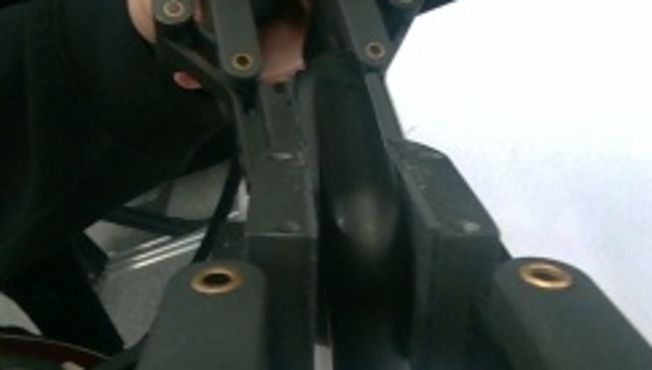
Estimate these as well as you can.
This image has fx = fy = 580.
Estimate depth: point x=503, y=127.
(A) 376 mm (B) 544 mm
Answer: (A) 376 mm
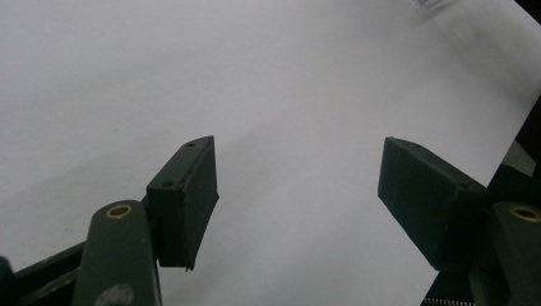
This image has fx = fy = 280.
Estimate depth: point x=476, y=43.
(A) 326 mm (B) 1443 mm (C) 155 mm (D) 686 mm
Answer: (A) 326 mm
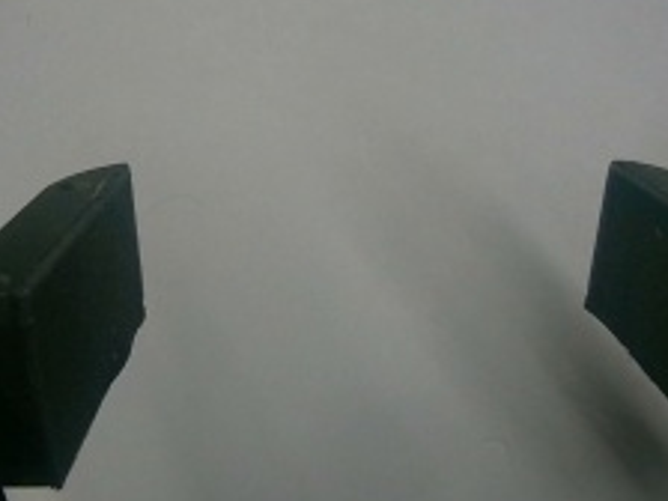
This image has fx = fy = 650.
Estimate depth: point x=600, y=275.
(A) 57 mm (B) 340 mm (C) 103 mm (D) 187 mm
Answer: (C) 103 mm
